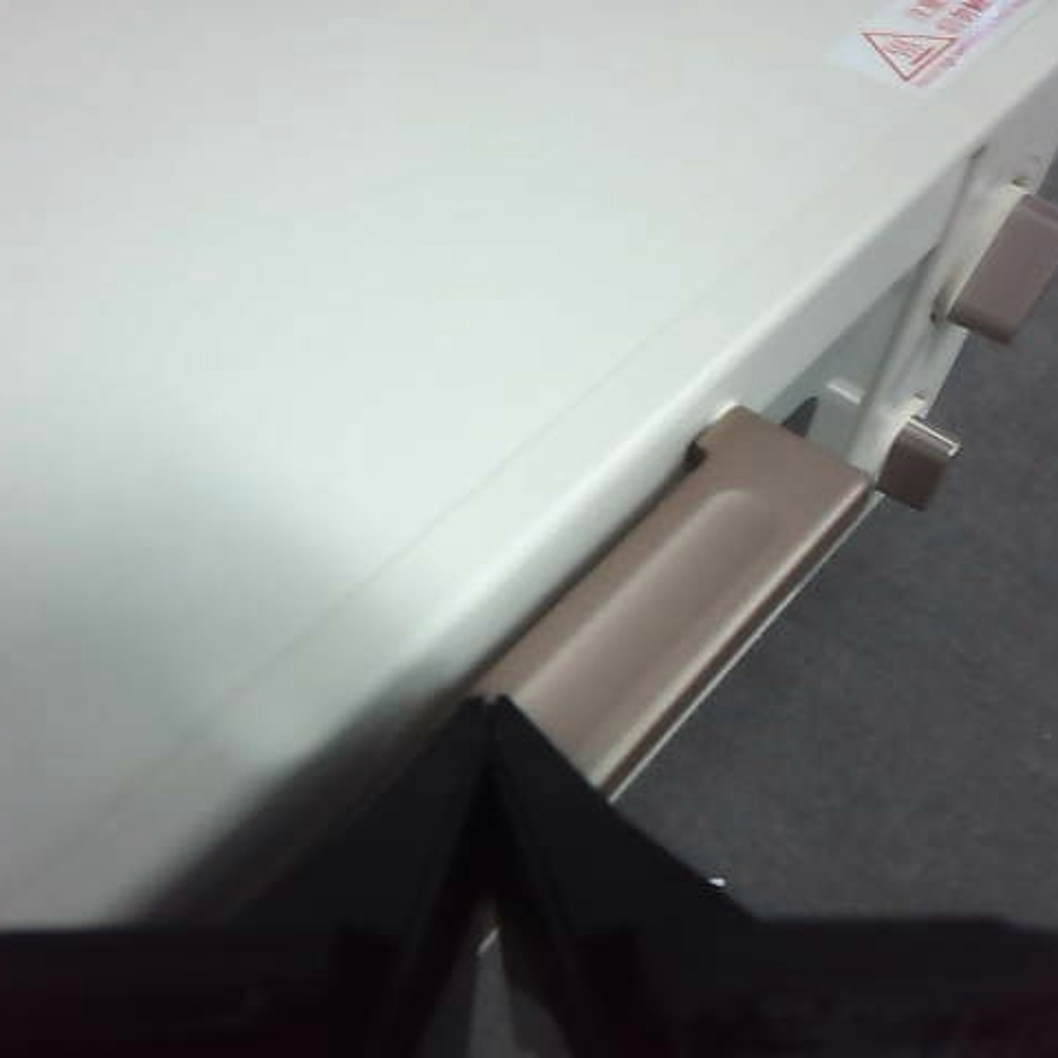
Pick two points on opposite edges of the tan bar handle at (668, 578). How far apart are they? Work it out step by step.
True size ~ 2.5 cm
Edges: (622, 538), (744, 646)
Size in the image = sqrt((744 - 622)**2 + (646 - 538)**2) = 163 px
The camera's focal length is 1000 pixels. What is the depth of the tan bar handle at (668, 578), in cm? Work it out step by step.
Depth = focal length * true size / size in the image = 1000 * 2.5 / 163 = 15.3 cm
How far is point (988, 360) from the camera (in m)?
0.440
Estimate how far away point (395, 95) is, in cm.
20.3
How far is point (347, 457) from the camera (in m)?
0.151
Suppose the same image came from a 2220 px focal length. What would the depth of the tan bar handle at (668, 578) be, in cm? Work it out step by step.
Depth = focal length * true size / size in the image = 2220 * 2.5 / 163 = 34.0 cm
